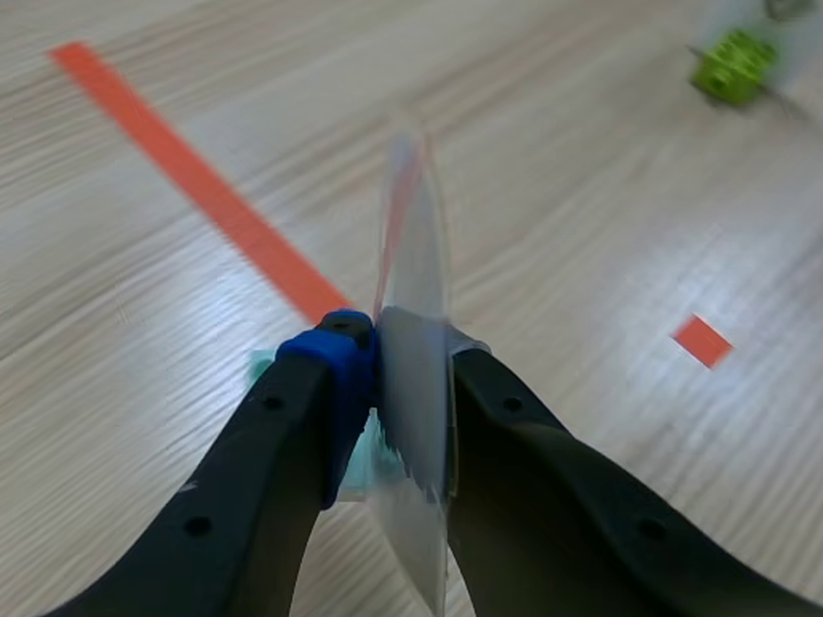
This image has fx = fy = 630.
Q: How wide is the small green holder at x=735, y=67 where the fingers would close on it?
A: 0.034 m.
Q: Between the small green holder at x=735, y=67 and the card at x=416, y=395, what's closest to the camera?
A: The card.
